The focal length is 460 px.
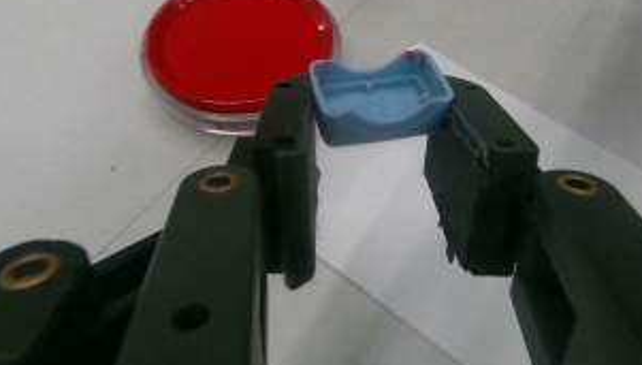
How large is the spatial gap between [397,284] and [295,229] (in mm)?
82

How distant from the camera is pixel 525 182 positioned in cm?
6.6

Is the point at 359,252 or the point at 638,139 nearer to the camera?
the point at 359,252

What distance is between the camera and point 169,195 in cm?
16.8

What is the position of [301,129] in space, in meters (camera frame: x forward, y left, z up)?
(0.083, 0.003, 0.010)

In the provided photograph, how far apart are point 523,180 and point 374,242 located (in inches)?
3.79

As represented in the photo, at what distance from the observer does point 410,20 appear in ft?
0.700

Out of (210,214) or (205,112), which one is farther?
(205,112)

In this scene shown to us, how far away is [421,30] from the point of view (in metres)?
0.210

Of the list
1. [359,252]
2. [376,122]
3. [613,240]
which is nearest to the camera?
[613,240]

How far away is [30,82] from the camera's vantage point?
192 mm

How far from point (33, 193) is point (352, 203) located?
11.3cm

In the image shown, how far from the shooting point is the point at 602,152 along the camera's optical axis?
0.586 feet

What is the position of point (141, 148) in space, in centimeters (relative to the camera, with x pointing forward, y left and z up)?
(17.7, 6.7, 1.3)

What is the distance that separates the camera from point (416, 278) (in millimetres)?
154

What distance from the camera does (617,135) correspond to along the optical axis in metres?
0.183

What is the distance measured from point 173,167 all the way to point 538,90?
0.502ft

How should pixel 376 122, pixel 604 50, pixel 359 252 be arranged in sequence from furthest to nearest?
pixel 604 50
pixel 359 252
pixel 376 122

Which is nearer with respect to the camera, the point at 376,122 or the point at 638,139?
the point at 376,122

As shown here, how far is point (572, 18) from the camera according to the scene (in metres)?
0.216

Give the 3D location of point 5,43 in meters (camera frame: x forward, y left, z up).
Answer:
(0.202, 0.136, 0.060)

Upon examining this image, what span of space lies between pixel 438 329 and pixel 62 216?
13.1 cm

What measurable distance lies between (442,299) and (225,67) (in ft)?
0.383
